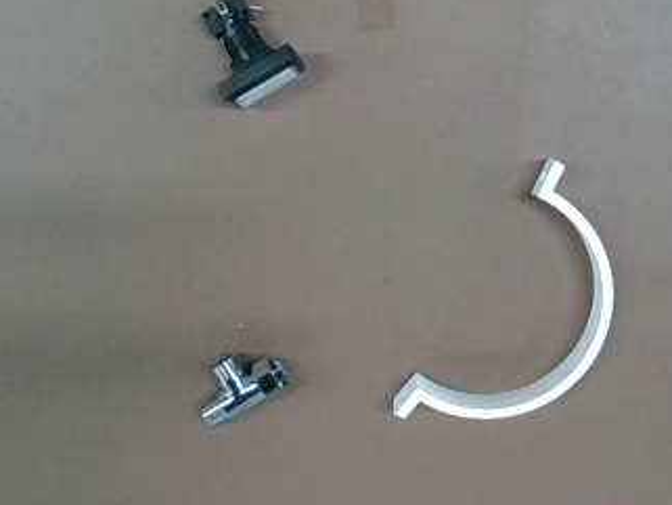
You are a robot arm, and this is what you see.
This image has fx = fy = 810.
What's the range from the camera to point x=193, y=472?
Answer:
Around 564 millimeters
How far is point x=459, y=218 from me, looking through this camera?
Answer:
Around 522 millimeters
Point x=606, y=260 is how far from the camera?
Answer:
Around 507 millimeters
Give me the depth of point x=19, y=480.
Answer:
Around 572 millimeters
